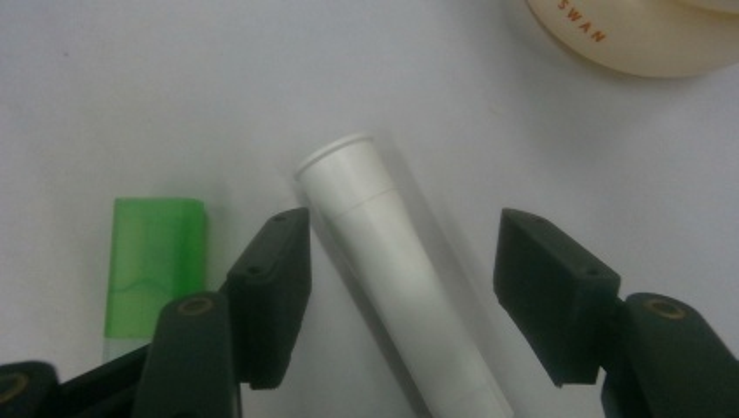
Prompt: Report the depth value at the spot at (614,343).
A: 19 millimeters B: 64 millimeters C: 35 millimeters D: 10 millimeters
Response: B: 64 millimeters

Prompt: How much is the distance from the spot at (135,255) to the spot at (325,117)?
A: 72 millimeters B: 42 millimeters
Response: A: 72 millimeters

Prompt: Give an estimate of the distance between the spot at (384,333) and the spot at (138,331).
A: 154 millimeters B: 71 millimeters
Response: B: 71 millimeters

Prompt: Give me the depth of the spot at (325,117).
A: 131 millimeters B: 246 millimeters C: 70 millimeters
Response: A: 131 millimeters

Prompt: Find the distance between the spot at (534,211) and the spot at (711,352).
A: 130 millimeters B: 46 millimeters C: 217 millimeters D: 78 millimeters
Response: D: 78 millimeters

